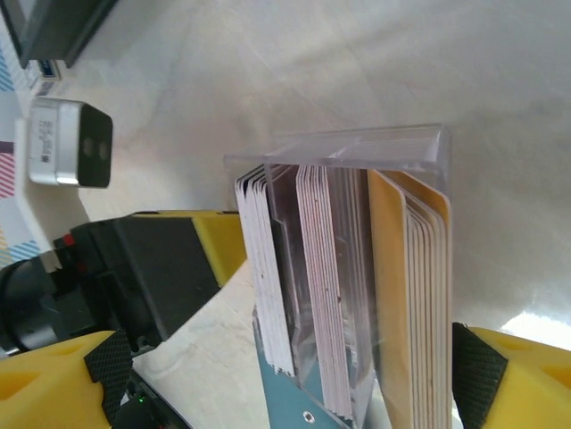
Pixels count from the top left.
Operator: What's the range from the camera to the point at 421,213?
(1) 12.1 cm
(2) 8.0 cm
Robot: 2
Operator: What distance is the point at 179,52 from the camera at?
(1) 14.9 cm
(2) 22.5 cm
(3) 9.9 cm
Robot: 2
Operator: What is the distance between the point at 421,213 and the point at 192,386, measured point to point?
(1) 73.1 cm
(2) 39.5 cm
Robot: 2
Operator: Figure out whether the point at 530,41 or the point at 142,39 is nearer the camera.
(1) the point at 142,39
(2) the point at 530,41
Robot: 2
Operator: quick check: the point at 433,222 or the point at 192,386 closer to cam?
(1) the point at 433,222
(2) the point at 192,386
Robot: 1
